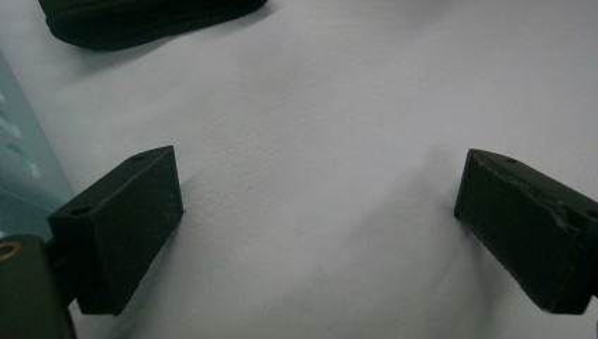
- Looking at this photo, what's the depth of point x=351, y=119 in mm?
- 115 millimeters
- what is distance of point x=363, y=86 to the camera
Measure in mm.
- 122 millimeters
- Check if point x=499, y=27 is closer to camera than point x=389, y=194.
- no
- What's the z-distance of point x=344, y=108 from the camera in mm?
- 117 millimeters
- If I'm looking through this camera, how far away is point x=57, y=86 in mm?
- 117 millimeters
- Can you measure point x=363, y=86 to point x=389, y=194 in mm?
- 45 millimeters
- Please determine how far apart point x=351, y=119 and point x=57, y=86 are. Measure in mm.
- 114 millimeters
